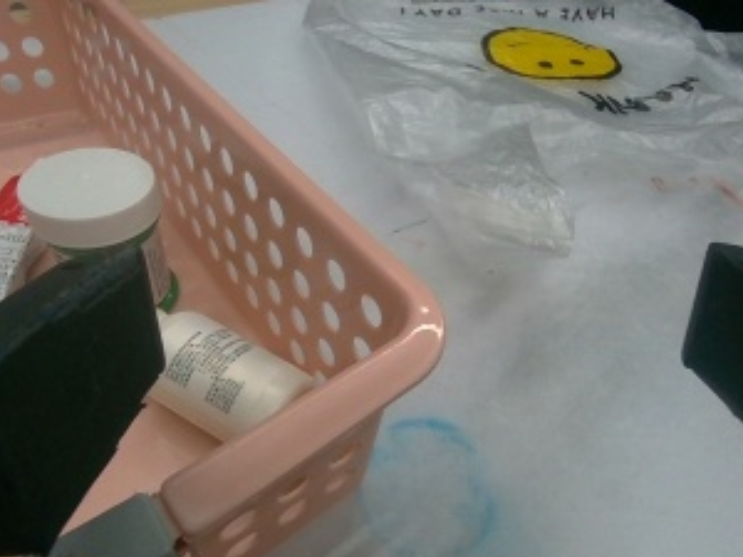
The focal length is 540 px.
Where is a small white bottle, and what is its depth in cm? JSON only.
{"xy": [226, 384], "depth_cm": 15.6}
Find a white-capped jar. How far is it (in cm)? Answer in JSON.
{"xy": [87, 189], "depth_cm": 17.0}
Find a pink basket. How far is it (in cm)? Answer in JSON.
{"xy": [11, 80], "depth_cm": 26.7}
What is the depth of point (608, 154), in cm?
34.0
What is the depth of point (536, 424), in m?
0.195
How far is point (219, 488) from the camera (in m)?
0.084
